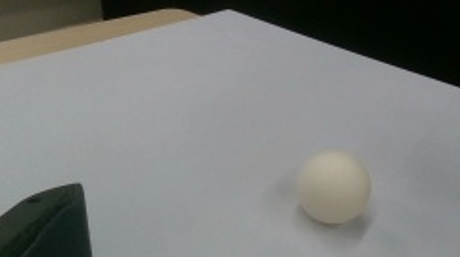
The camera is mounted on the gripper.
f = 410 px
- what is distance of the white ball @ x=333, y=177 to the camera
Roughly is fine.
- 0.21 m
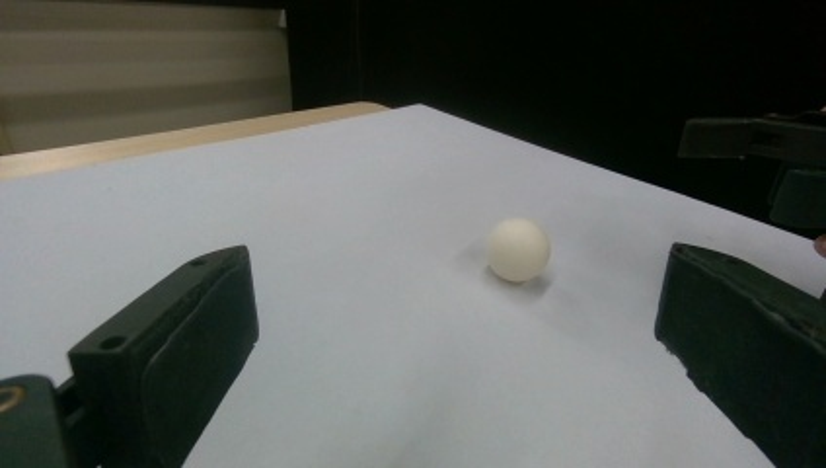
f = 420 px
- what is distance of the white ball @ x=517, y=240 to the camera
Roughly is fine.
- 0.25 m
